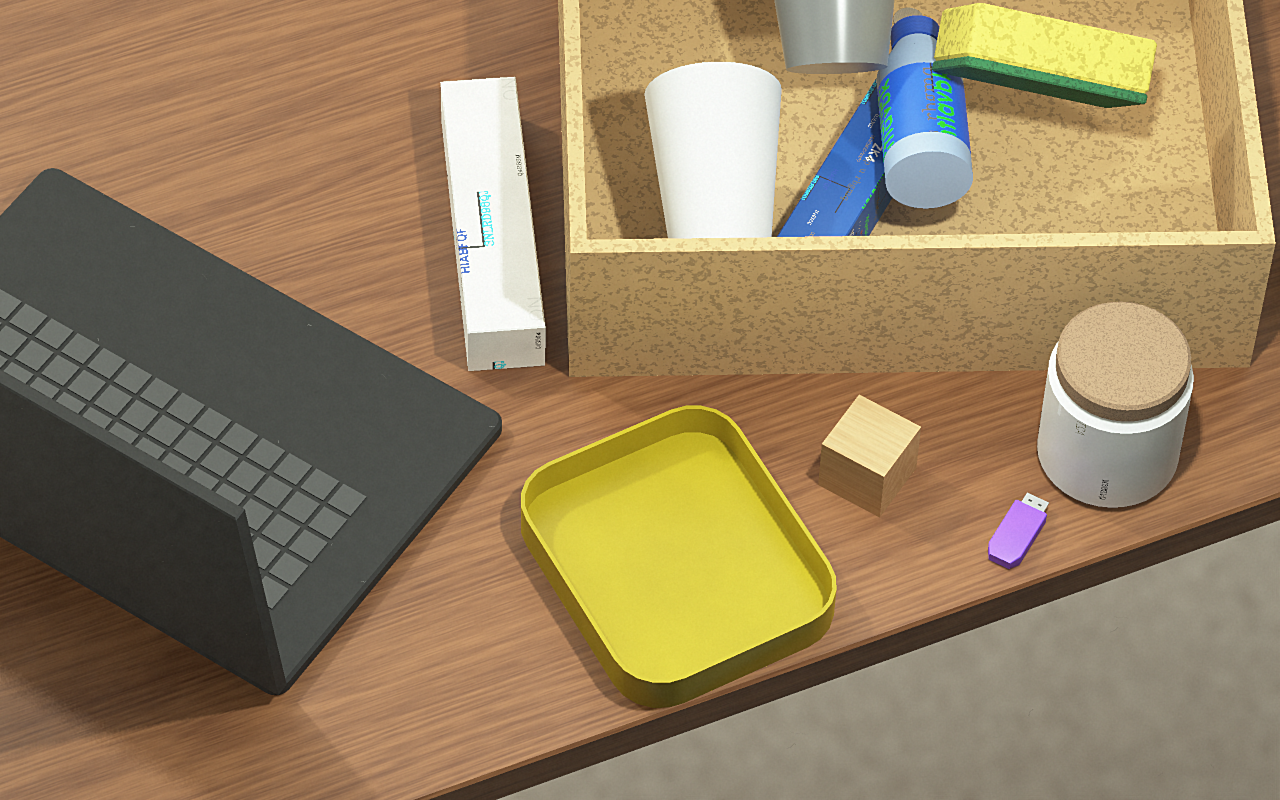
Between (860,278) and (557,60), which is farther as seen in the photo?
(557,60)

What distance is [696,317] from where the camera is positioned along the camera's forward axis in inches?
110.80

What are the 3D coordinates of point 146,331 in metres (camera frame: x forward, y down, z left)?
(2.856, -0.040, 0.288)

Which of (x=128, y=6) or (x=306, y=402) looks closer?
(x=306, y=402)

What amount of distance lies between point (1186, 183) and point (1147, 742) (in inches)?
26.47

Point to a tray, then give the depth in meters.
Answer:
(677,556), 2.783 meters

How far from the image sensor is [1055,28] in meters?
2.813

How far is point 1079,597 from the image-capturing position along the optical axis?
3574 millimetres

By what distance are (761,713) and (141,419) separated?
81.6 cm

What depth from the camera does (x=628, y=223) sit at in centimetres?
292.1

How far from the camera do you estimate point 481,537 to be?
2791 millimetres

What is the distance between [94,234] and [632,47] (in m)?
0.355

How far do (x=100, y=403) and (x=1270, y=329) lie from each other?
68.9 centimetres

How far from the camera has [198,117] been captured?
2.965m

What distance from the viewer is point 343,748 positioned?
106.62 inches

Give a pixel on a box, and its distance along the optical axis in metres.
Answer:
(492, 224), 2.873 metres

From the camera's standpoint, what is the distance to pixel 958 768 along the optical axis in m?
3.488

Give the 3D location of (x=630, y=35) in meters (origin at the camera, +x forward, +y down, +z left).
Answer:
(3.005, -0.224, 0.006)

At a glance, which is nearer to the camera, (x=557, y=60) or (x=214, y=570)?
(x=214, y=570)
